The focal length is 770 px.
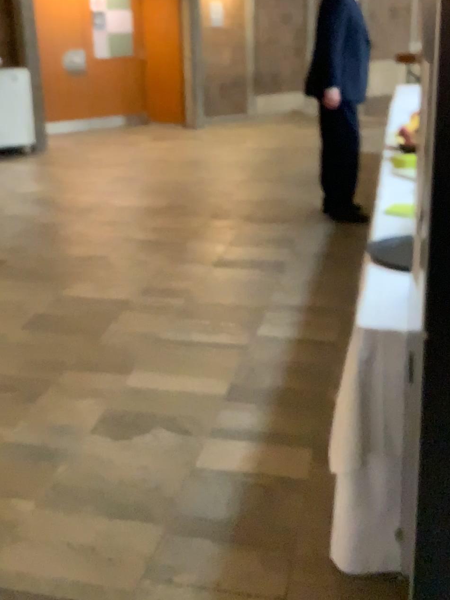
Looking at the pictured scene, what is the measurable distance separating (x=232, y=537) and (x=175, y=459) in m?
0.48

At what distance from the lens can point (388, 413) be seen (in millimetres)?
2100

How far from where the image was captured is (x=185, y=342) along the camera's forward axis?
12.2 ft

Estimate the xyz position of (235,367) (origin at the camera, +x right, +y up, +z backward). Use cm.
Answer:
(5, -30, -346)

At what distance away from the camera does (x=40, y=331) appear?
3869 mm

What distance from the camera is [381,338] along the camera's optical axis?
2.01m

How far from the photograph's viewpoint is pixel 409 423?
1.58 metres

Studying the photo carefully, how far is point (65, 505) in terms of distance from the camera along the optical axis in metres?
2.52

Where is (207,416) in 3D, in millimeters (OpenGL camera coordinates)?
(-71, -458, -3048)

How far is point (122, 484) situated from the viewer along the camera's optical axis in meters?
2.63

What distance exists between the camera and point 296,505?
2501 millimetres

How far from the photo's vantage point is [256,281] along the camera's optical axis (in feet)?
14.7

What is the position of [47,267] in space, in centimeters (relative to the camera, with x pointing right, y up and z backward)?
(-112, 20, -481)

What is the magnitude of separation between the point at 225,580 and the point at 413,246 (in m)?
1.11

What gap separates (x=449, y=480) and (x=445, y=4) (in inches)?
31.4
